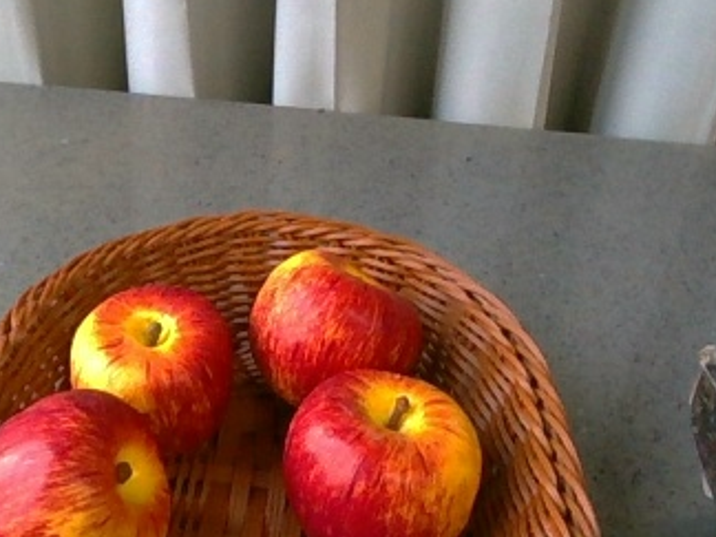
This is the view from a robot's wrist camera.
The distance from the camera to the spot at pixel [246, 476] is 38.0 cm.
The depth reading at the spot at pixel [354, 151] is 65.6 cm.
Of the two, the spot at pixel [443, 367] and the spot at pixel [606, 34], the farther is the spot at pixel [606, 34].
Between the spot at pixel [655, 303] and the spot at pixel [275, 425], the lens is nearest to the spot at pixel [275, 425].
